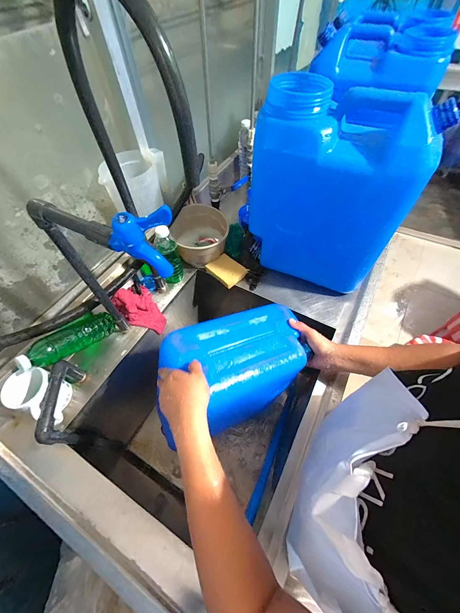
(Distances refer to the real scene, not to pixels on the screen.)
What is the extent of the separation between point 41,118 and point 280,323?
2.085ft

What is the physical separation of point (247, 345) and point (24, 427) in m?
0.500

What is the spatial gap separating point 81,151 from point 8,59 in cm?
17.0

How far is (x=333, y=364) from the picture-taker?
0.523 metres

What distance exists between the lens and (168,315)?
0.789 meters

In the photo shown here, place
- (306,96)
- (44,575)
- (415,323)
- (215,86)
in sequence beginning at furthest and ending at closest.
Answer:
(415,323), (215,86), (44,575), (306,96)

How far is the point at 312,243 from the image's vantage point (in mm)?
586

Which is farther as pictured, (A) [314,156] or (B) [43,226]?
(A) [314,156]

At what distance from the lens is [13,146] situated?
1.556 feet

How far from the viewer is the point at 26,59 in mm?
436

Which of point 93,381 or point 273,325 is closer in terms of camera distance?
point 273,325

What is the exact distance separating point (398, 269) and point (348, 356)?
1783mm

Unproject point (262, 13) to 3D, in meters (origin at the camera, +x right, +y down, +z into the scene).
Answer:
(0.117, -1.040, 0.881)

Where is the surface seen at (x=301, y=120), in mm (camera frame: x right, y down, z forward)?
(125, -324, 433)

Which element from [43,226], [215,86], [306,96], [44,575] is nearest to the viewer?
[43,226]

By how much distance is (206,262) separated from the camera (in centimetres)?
73.9

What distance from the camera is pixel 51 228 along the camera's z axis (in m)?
0.379

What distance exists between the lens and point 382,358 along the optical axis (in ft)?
1.560

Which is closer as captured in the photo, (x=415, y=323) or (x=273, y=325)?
(x=273, y=325)

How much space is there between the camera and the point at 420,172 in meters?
0.412

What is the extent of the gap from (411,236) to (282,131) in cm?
216.8

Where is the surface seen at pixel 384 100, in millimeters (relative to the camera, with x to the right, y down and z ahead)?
(254, -337, 408)

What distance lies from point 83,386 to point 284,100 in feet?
2.369
